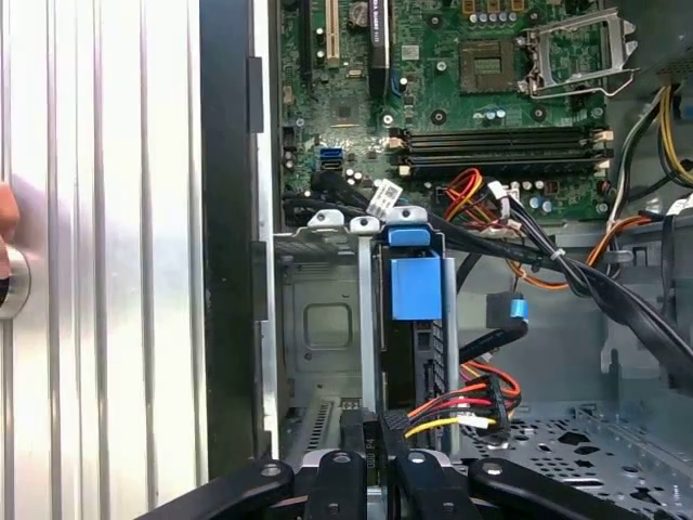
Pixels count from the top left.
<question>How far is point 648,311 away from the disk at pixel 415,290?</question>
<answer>about 14.7 centimeters</answer>
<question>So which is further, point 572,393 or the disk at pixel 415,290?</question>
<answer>point 572,393</answer>
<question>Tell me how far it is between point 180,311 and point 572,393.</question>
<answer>about 31.6 centimeters</answer>
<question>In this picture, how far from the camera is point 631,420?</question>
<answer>about 30.2 centimeters</answer>
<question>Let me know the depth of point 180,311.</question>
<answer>about 34.7 centimeters</answer>
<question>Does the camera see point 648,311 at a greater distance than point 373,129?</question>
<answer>no</answer>
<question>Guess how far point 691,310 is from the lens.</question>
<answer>about 30.5 centimeters</answer>
